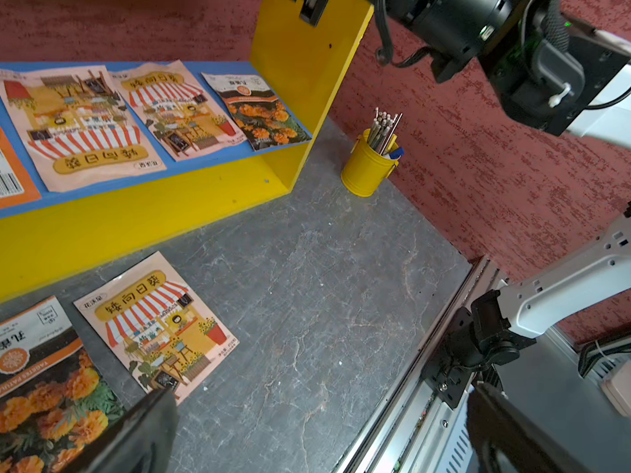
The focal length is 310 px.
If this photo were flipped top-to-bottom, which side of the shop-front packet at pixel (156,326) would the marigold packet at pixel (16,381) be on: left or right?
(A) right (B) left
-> (B) left
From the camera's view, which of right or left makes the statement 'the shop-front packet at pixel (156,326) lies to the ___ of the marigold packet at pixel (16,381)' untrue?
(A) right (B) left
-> (B) left
